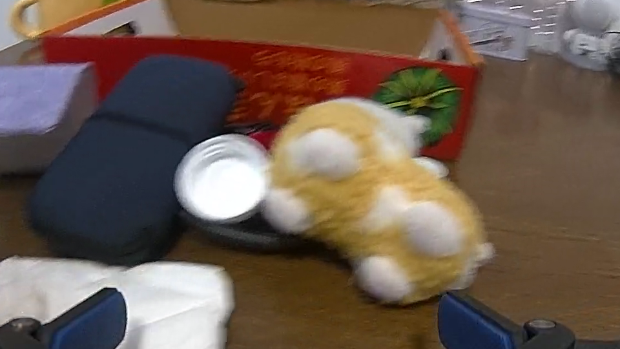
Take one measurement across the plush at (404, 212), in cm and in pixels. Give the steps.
Actual size ≈ 10.3 cm
Edge pixels: (284, 125), (480, 268)
Size in the image = sqrt((480 - 284)^2 + (268 - 125)^2) = 243 px
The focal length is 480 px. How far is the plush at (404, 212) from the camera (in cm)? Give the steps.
Depth = focal length * actual size / size in the image = 480 * 10.3 / 243 = 20.3 cm
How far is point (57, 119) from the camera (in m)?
0.226
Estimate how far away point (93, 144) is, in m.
0.229
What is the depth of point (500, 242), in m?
0.243
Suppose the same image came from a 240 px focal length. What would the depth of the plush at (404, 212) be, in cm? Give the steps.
Depth = focal length * actual size / size in the image = 240 * 10.3 / 243 = 10.2 cm
